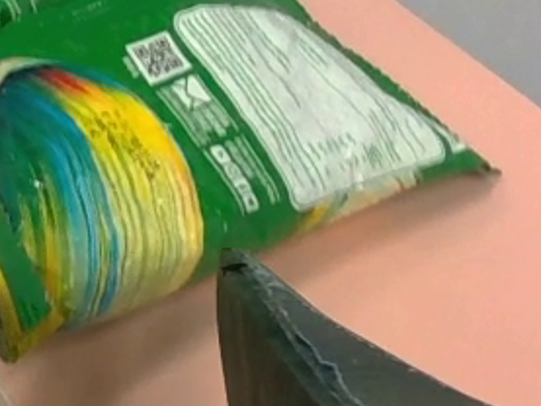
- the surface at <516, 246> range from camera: 9.7 inches.
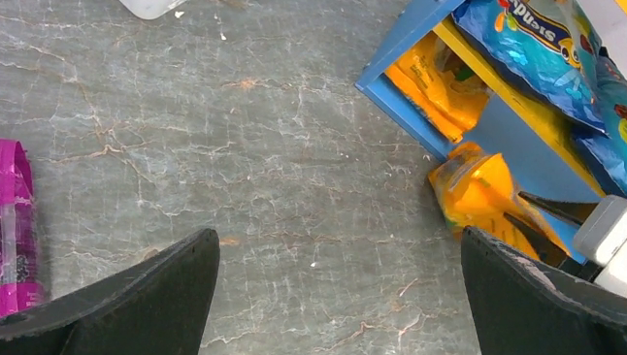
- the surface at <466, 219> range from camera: 17.4 inches.
